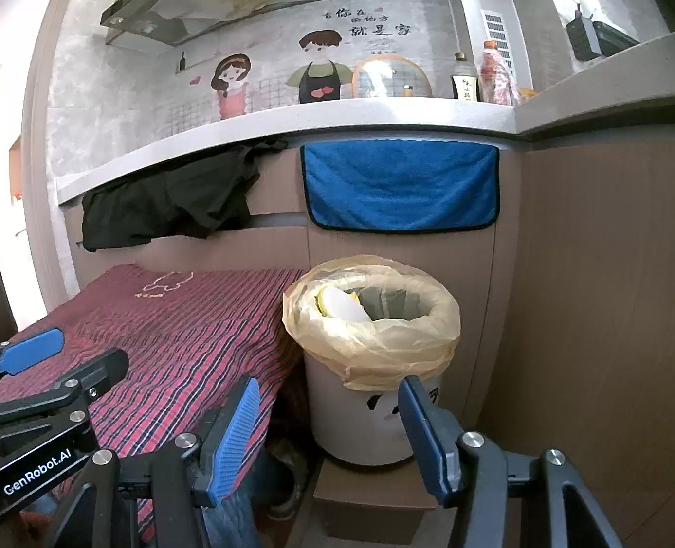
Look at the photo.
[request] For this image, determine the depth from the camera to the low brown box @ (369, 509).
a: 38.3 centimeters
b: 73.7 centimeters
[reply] a
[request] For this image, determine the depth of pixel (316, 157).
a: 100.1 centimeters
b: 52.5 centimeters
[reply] b
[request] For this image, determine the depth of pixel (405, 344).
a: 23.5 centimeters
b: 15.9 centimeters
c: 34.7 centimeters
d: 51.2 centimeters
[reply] c
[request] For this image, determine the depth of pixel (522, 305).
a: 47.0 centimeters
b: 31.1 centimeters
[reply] a
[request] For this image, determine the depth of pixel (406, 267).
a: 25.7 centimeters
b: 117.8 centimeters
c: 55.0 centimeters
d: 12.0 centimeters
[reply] c
